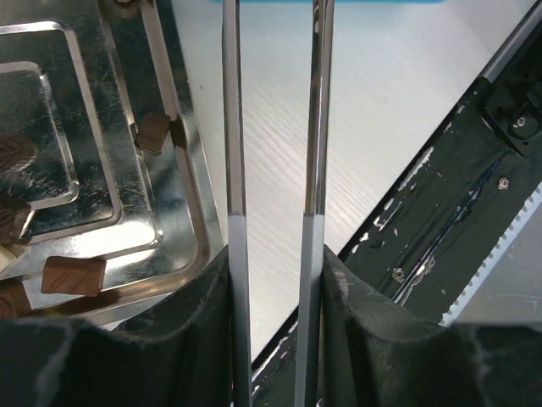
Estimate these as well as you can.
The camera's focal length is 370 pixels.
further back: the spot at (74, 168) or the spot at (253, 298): the spot at (253, 298)
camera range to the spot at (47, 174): 23.9 cm
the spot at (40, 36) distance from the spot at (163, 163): 10.5 cm
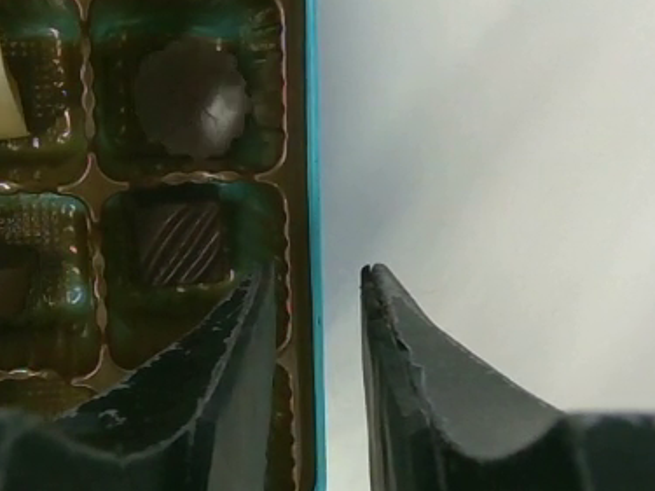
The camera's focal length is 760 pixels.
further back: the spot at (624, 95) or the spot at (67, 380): the spot at (624, 95)
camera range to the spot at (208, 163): 19.1 cm
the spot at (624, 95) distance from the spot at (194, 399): 22.1 cm
